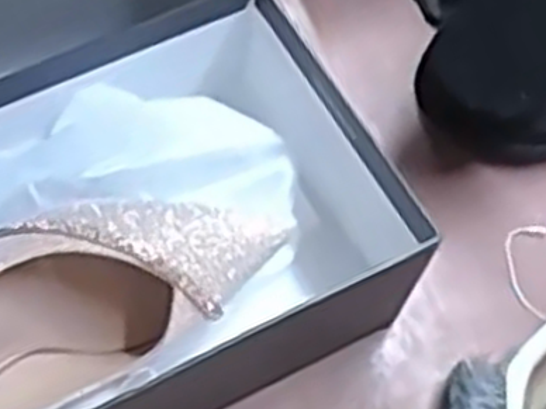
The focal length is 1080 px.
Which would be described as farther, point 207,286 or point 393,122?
point 393,122

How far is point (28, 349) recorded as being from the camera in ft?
1.54

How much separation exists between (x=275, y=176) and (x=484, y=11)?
0.14m

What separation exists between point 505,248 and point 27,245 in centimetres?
25.1

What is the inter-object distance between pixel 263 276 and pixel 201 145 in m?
0.07

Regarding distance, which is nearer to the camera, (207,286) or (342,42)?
(207,286)

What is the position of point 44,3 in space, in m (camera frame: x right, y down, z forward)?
(-0.115, -0.101, 0.542)

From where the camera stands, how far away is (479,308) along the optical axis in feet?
1.80

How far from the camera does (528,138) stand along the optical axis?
561mm

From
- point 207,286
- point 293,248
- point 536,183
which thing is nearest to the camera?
point 207,286

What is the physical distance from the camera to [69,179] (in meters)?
0.48

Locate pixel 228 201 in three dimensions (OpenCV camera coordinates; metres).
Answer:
(-0.021, -0.001, 0.507)

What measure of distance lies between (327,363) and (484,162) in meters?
0.14

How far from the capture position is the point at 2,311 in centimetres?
45.3

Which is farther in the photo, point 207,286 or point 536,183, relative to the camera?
point 536,183

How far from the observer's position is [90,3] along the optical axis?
0.56 metres

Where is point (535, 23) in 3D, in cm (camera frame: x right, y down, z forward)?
(13.0, -9.0, 55.7)

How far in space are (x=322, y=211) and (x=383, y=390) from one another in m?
0.09

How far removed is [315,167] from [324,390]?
0.354 feet

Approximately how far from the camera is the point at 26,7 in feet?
1.77

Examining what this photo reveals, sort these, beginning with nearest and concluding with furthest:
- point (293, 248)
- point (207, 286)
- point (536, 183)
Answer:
1. point (207, 286)
2. point (293, 248)
3. point (536, 183)

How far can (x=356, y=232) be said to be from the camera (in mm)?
531

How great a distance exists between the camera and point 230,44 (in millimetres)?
533
